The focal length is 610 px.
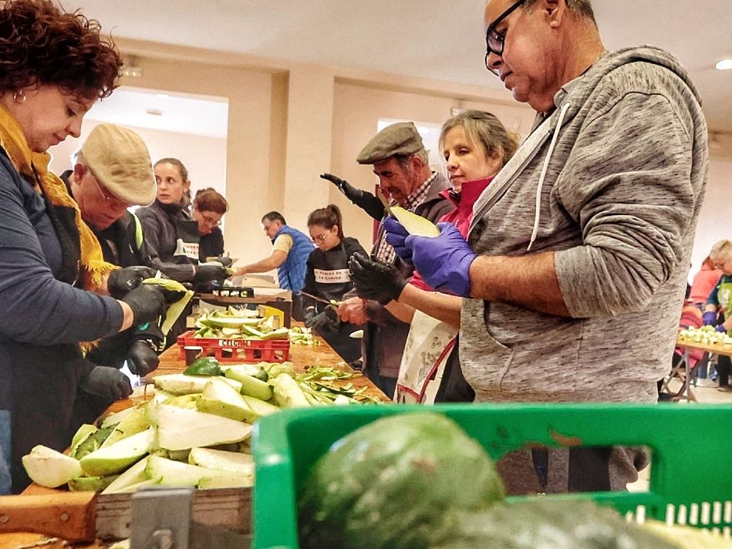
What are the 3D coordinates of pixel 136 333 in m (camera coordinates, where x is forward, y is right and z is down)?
(2.18, -0.78, 0.21)

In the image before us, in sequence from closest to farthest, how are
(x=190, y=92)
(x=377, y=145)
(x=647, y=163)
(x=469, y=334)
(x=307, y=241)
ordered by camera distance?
(x=647, y=163), (x=469, y=334), (x=377, y=145), (x=307, y=241), (x=190, y=92)

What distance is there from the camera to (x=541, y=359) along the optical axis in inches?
44.8

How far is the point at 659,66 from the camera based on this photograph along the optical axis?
111cm

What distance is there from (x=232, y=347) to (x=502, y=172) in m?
1.51

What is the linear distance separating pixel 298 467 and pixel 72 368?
1.32 meters

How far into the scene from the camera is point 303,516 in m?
0.41

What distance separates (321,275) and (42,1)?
3.01m

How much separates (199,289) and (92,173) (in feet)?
4.22

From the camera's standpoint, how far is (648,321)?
3.73ft

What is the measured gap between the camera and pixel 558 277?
1026 mm

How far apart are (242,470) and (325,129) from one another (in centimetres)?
723

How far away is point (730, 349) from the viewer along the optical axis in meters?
5.23

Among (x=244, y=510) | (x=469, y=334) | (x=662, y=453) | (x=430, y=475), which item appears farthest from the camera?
(x=469, y=334)

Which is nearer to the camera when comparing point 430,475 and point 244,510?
point 430,475

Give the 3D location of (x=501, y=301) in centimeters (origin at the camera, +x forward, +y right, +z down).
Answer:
(117, 27, 5)

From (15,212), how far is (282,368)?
89cm

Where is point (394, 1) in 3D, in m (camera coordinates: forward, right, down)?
(6.01, 0.30, -2.62)

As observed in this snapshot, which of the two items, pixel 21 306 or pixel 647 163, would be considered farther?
pixel 21 306

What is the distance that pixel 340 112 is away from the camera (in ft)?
27.6

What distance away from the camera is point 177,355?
280cm

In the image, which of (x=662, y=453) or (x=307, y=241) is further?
(x=307, y=241)

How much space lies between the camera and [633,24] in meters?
6.01
